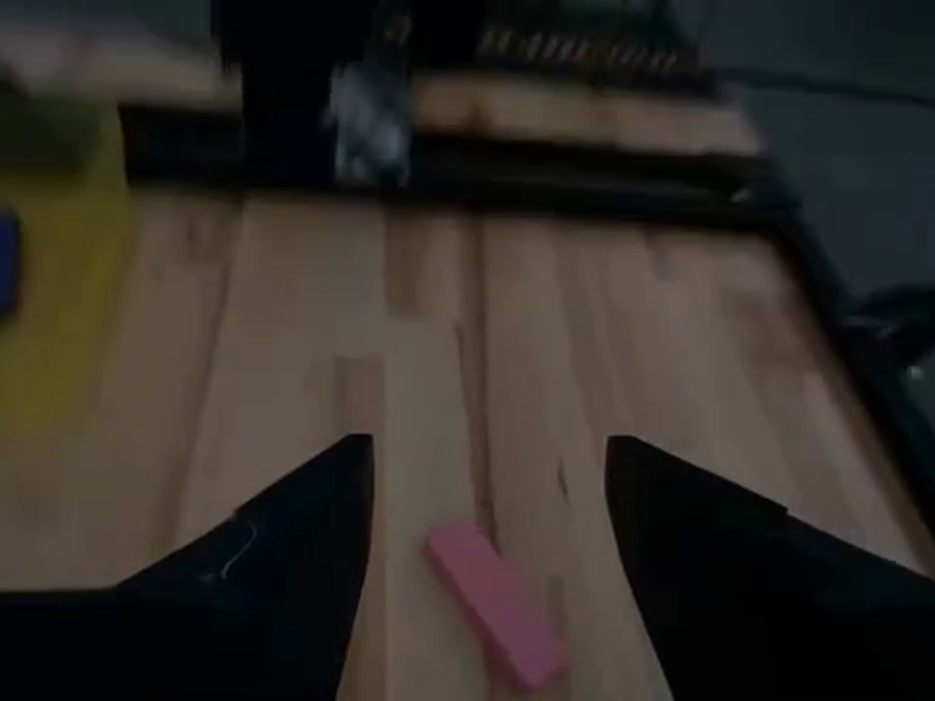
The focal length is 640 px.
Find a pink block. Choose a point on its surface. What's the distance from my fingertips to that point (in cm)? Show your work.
Where the fingertips would meet: at (495, 460), depth ~ 10.9 cm
Pink block: at (482, 581), depth ~ 28.9 cm
Forward = object depth - fingertip depth = 28.9 - 10.9 = 18.0 cm
Right of the fingertips ~ 1.1 cm
Down from the fingertips ~ 8.6 cm
Total distance = sqrt(forward**2 + right**2 + down**2) = sqrt(18.0**2 + 1.1**2 + 8.6**2) = 20.0 cm
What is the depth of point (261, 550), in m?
0.066
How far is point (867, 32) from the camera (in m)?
3.028
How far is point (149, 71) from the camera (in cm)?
52.8
